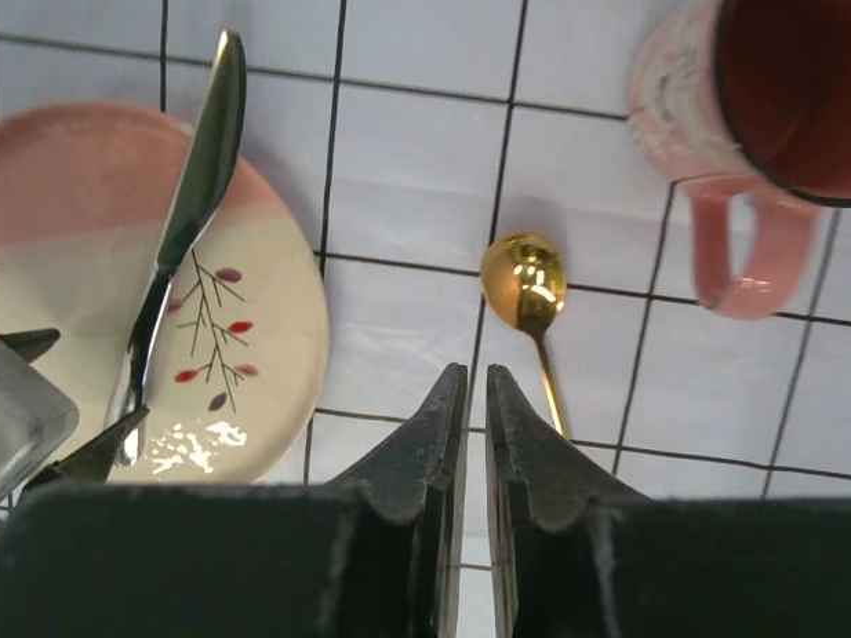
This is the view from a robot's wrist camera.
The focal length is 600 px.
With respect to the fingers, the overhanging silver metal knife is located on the left.
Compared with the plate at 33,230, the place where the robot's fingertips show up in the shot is lower.
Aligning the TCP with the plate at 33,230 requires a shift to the left.
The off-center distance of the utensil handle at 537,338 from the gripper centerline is 29 millimeters to the right.
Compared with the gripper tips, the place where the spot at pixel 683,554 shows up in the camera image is lower.
